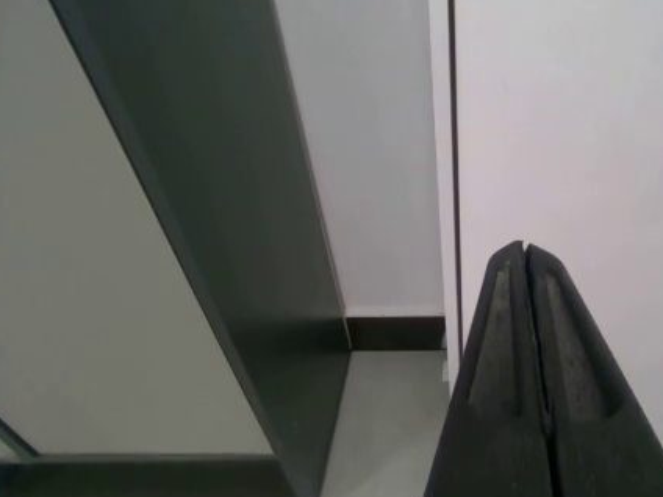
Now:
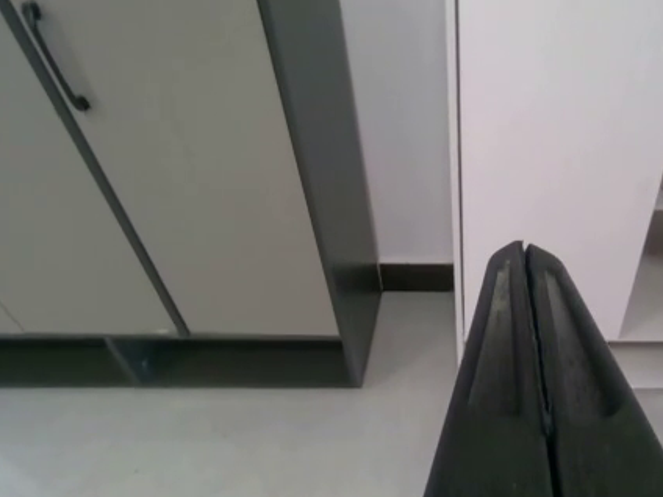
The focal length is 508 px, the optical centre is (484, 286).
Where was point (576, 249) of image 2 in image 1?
[652, 337]
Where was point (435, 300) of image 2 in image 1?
[422, 363]
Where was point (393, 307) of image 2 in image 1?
[366, 372]
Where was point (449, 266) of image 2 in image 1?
[439, 319]
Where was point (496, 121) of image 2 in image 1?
[530, 127]
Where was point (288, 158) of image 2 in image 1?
[139, 198]
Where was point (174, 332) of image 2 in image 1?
[10, 455]
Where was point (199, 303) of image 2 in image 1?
[44, 416]
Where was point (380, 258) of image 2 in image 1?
[347, 310]
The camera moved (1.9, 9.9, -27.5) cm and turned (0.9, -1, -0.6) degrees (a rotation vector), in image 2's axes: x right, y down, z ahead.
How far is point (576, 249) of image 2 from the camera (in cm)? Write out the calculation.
In image 1: (652, 337)
Lens distortion: small
Corrected for the turn = (652, 337) rotated by (-0.9, 1, 0.6) degrees = (662, 347)
Disparity in y = 347 - 249 = 98 px
Pixels from centre = 347 - 286 = 61 px
Depth = (focal length * move down - pixels from centre * move ahead) / disparity = (508 * 9.9 - 61 * (-27.5)) / 98 = (5029.2 - (-1677.5)) / 98 = 6706.7 / 98 = 68.4 cm
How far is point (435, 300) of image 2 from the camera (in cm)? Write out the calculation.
In image 1: (422, 363)
Lens distortion: small
Corrected for the turn = (422, 363) rotated by (-0.9, 1, 0.6) degrees = (430, 370)
Disparity in y = 370 - 300 = 70 px
Pixels from centre = 370 - 286 = 84 px
Depth = (focal length * move down - pixels from centre * move ahead) / disparity = (508 * 9.9 - 84 * (-27.5)) / 70 = (5029.2 - (-2310)) / 70 = 7339.2 / 70 = 104.8 cm
